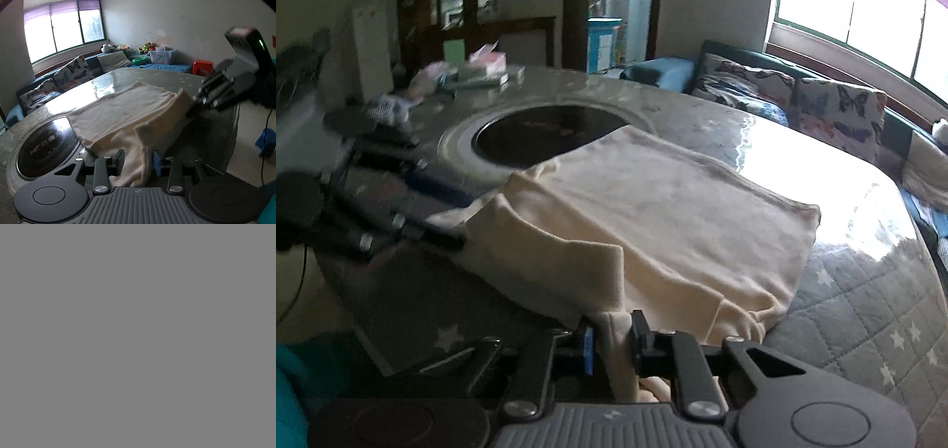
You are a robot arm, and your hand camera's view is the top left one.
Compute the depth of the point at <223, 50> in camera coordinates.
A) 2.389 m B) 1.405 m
B
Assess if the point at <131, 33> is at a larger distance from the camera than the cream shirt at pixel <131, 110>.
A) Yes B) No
A
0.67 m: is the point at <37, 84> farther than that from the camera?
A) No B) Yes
B
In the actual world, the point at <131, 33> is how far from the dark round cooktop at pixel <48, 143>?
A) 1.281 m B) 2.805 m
B
